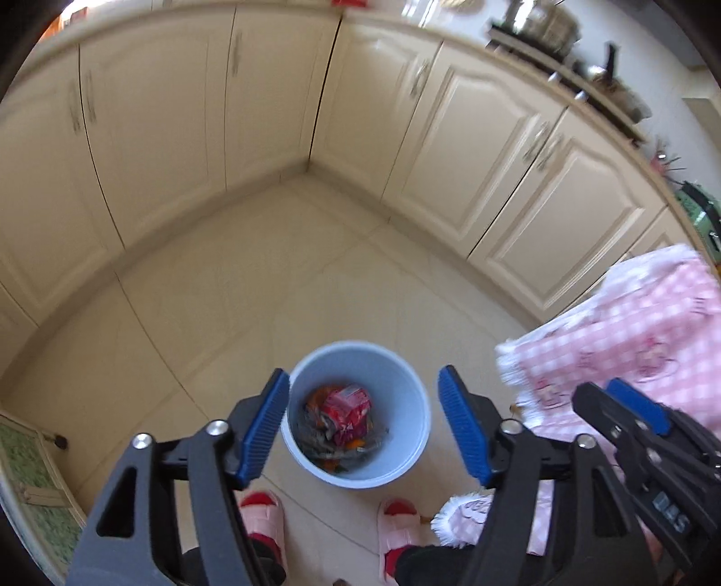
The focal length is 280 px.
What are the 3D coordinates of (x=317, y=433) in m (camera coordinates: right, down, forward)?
(-0.100, 0.286, 0.551)

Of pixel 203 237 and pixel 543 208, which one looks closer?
pixel 543 208

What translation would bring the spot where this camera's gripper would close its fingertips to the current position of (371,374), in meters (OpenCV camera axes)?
(0.017, 0.112, 0.413)

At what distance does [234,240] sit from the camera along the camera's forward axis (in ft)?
2.831

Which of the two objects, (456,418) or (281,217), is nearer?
(456,418)

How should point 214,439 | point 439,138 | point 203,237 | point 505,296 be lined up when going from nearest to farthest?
point 214,439 → point 439,138 → point 203,237 → point 505,296

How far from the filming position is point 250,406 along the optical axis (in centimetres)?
9.0

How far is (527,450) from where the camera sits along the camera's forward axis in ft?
0.205

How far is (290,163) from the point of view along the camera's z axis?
3.510ft

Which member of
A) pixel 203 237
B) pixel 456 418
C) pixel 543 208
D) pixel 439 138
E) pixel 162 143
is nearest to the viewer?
pixel 456 418

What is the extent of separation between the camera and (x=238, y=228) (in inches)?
35.27

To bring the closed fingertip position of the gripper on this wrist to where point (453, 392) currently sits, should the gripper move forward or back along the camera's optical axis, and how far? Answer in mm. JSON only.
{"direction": "back", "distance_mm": 28}

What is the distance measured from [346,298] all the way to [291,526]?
2.144ft

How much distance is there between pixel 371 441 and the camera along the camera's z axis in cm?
57.3

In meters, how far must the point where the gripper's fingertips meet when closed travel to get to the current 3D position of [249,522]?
0.533

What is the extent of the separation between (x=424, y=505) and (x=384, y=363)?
422 mm

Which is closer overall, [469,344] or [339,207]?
[469,344]

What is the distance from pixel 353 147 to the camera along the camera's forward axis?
3.192 ft

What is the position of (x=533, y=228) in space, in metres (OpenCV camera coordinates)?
(0.544, -0.232, 0.744)

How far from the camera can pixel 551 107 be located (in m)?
0.481

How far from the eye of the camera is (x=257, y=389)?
623 millimetres

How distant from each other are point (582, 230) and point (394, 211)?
27.88 inches

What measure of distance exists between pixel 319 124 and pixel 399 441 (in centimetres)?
116.0

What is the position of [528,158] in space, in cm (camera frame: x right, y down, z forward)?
(48.1, -41.5, 62.5)

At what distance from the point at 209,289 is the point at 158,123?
519 millimetres

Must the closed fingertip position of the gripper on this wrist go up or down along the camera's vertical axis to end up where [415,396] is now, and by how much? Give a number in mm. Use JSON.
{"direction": "down", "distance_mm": 134}

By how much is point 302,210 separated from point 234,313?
51.1 centimetres
